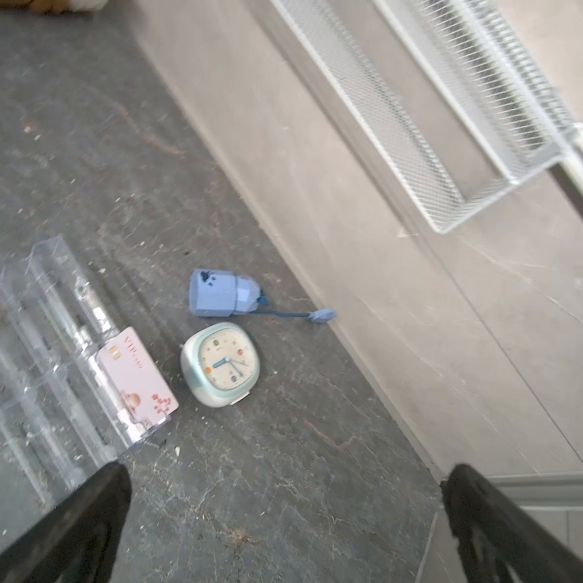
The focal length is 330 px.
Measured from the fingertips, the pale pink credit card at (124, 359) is 26.9 cm away.
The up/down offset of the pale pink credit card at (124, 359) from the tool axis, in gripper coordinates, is 10.6 cm down.
